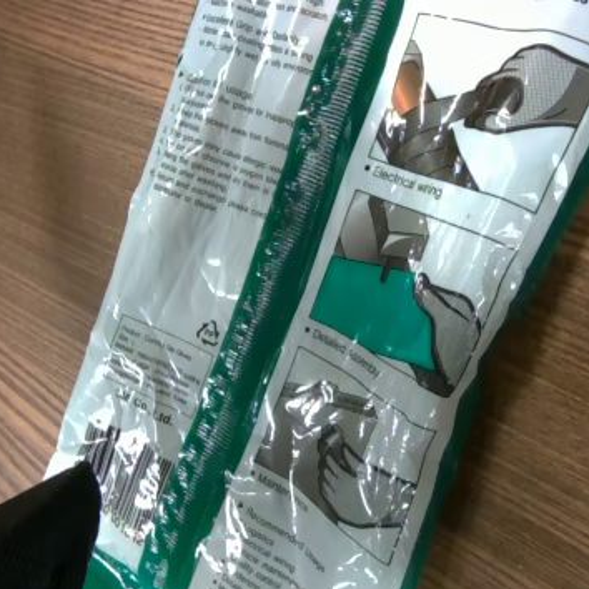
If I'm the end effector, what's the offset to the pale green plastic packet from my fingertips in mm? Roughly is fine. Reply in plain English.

My fingers reach the pale green plastic packet once I move 26 mm right, 58 mm up and 66 mm forward.

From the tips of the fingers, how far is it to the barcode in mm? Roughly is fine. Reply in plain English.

Distance from the claw tips to the barcode is estimated at 111 mm.

